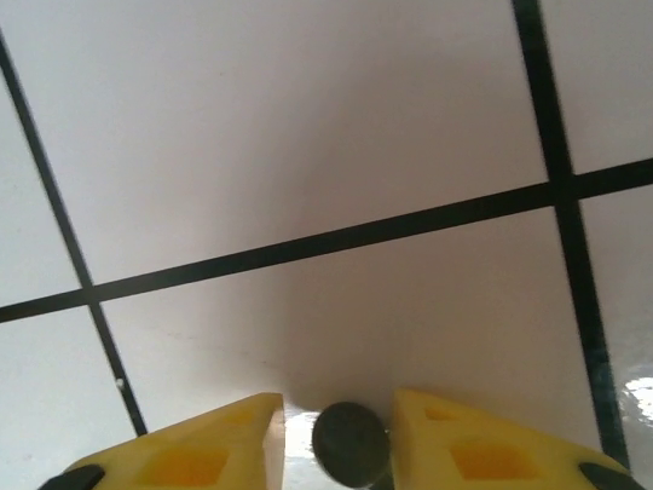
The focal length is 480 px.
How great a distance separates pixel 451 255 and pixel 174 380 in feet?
0.222

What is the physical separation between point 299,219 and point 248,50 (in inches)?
1.24

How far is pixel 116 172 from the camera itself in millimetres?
99

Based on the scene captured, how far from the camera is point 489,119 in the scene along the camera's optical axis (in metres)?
0.076

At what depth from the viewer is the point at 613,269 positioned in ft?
0.249

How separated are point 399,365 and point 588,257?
1.50 inches

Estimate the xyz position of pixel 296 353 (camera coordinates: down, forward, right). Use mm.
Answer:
(22, 97, -6)

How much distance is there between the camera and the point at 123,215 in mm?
101

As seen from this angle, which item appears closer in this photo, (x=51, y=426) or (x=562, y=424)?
(x=562, y=424)

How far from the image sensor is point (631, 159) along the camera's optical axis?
71mm

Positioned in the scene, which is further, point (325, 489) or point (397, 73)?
point (325, 489)

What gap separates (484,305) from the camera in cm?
8.3

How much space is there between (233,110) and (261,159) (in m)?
0.010

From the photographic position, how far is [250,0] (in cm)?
8.2

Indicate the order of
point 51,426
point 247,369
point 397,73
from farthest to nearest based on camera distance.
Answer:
point 51,426, point 247,369, point 397,73

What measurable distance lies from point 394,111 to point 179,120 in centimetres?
4.2

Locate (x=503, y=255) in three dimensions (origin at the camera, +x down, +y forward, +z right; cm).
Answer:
(0.2, 8.0, 3.0)

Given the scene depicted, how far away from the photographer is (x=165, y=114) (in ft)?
0.303

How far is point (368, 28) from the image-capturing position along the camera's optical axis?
78 mm

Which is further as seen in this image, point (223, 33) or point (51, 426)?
point (51, 426)

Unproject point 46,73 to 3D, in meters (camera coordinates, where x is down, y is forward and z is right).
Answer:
(-0.036, 0.098, -0.058)

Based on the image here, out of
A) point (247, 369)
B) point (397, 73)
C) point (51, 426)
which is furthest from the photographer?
point (51, 426)

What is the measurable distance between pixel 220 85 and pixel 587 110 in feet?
0.203
